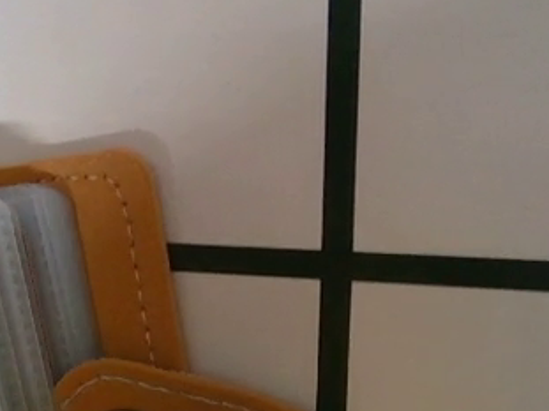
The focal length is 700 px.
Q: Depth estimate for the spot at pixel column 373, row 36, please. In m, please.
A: It's 0.087 metres away.
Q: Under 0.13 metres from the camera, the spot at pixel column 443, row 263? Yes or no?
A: yes
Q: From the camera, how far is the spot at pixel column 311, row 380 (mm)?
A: Estimated at 95 millimetres.
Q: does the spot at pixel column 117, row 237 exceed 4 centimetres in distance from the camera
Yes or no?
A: yes
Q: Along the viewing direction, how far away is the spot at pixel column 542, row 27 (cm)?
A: The spot at pixel column 542, row 27 sits about 8.5 centimetres away.
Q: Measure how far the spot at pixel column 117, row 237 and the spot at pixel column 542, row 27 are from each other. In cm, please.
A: It's about 5.7 centimetres.
